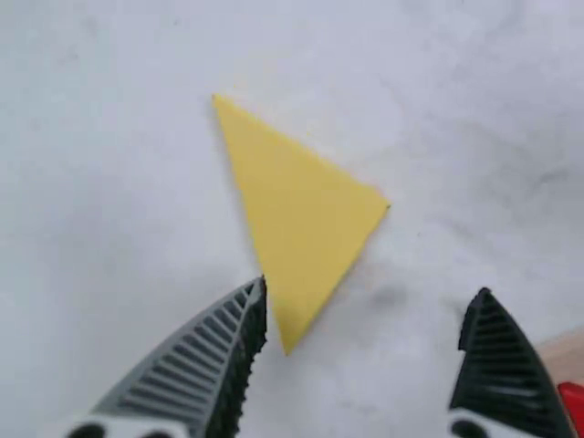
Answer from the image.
Tell me the distance between the yellow triangle at column 297, row 214 and pixel column 65, row 101. (Unit: cm) Answer: 10.3 centimeters
Can you tell how far pixel column 342, row 338 is from the camera? (Unit: cm) Answer: 16.2 centimeters
Seen from the camera, which is farther off, pixel column 529, row 75 or pixel column 431, row 296? Answer: pixel column 431, row 296
How far from the camera would you say the yellow triangle at column 297, row 214 is? (Unit: cm) Answer: 15.6 centimeters
From the camera, how far is pixel column 217, row 169? (Unit: cm) Answer: 15.9 centimeters
